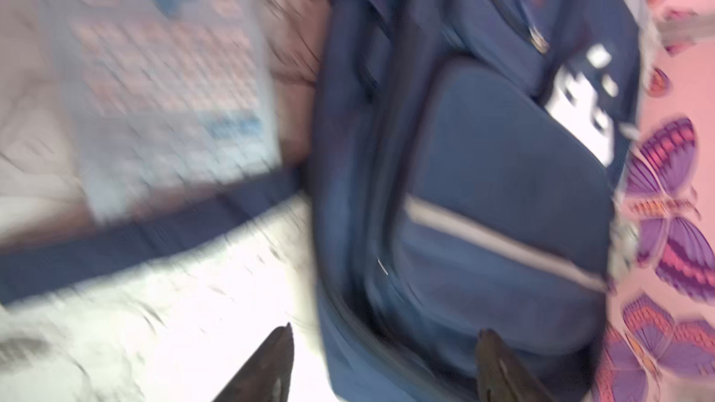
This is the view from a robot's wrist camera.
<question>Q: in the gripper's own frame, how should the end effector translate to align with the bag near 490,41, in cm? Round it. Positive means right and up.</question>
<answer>+7, +7</answer>
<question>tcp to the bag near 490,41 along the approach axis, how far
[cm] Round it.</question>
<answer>14</answer>
